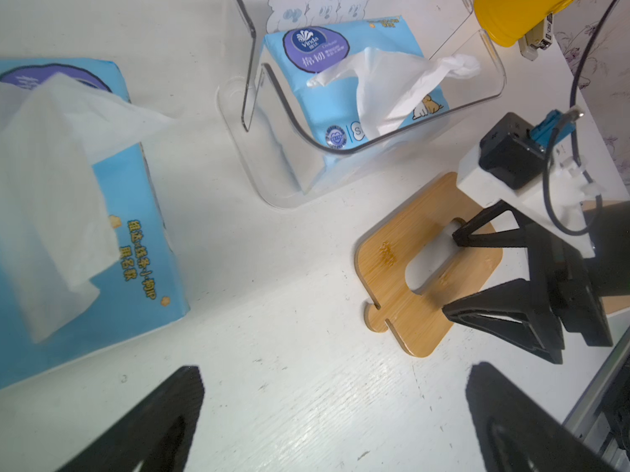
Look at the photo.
TCP correction for the blue pack located at <307, 49>:
2.0 centimeters left and 9.7 centimeters up.
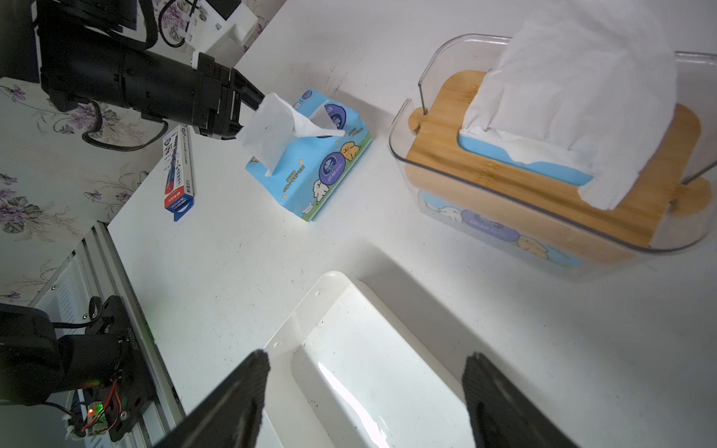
TCP correction for the box located at <317, 161>:
5.1 centimeters left and 1.8 centimeters up.
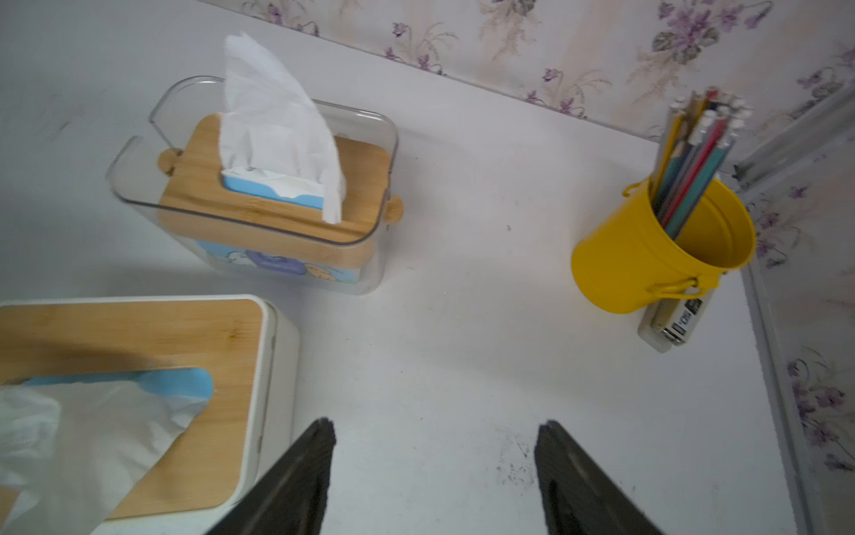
TCP correction for the tissue paper located at <277, 143>:
12.7 centimeters left and 6.2 centimeters up.
